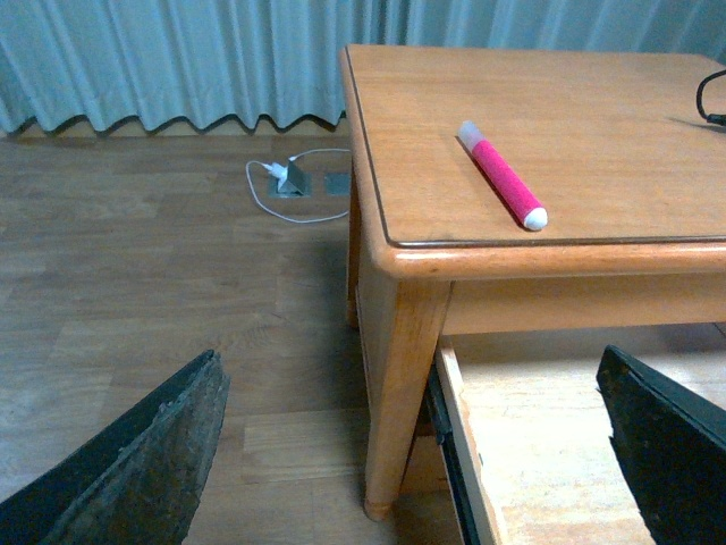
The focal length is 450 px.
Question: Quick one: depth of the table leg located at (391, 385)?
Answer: 37.8 centimetres

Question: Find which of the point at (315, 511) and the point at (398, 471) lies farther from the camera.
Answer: the point at (315, 511)

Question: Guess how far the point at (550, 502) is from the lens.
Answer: 36.1 centimetres

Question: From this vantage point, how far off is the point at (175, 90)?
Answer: 137.3 centimetres

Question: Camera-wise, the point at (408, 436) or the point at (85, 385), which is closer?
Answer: the point at (408, 436)

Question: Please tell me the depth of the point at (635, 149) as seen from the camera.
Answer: 38.9 centimetres

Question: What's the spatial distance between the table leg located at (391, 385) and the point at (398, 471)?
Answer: 18.1 centimetres

